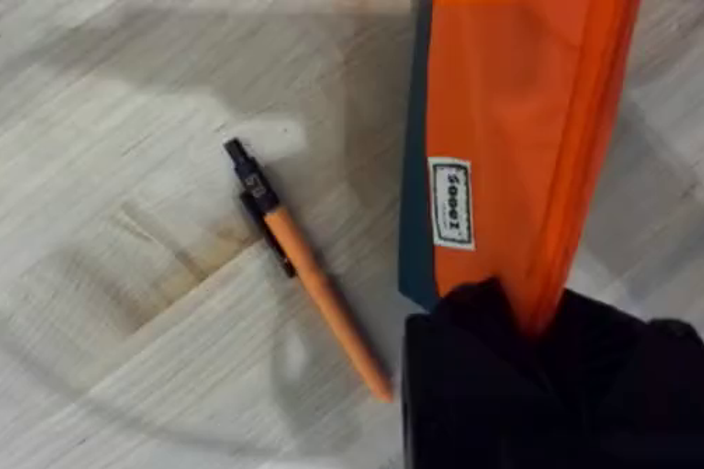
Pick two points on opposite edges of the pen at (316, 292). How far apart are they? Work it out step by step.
Physical size ~ 14.3 cm
Opposite edges: (227, 143), (382, 400)
Size in the image = sqrt((382 - 227)**2 + (400 - 143)**2) = 300 px
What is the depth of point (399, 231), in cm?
24.0
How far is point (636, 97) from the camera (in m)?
0.262
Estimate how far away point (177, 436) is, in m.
0.241
